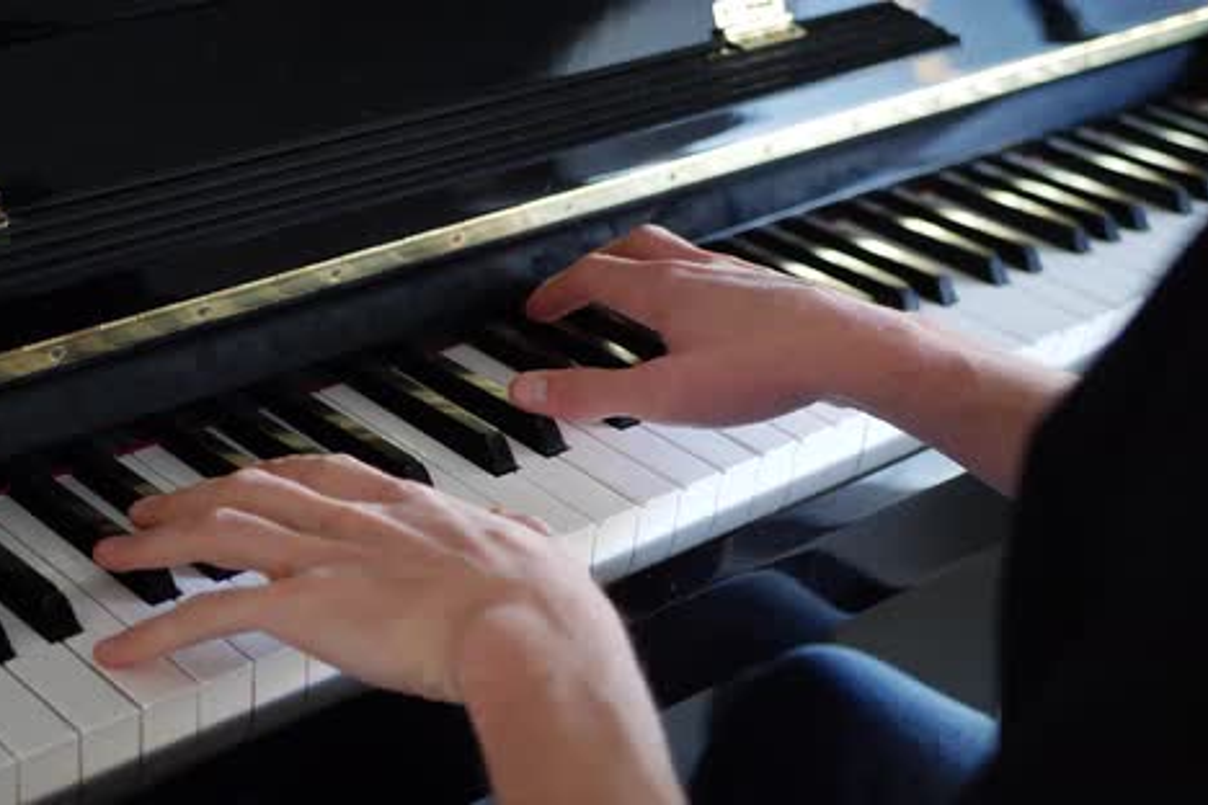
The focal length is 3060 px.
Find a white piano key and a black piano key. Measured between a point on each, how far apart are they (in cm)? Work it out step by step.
White piano key: pixel (463, 468), depth ≈ 119.3 cm
Black piano key: pixel (120, 486), depth ≈ 115.2 cm
Offset across the image ≈ 12.8 cm
Depth offset = 119.3 - 115.2 = 4.1 cm
Total distance = √(offset across the image² + depth offset²) = √(12.8² + 4.1²) = 13.4 cm
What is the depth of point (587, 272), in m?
1.282
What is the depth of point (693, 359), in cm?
121.8
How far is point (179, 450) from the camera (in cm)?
118.8
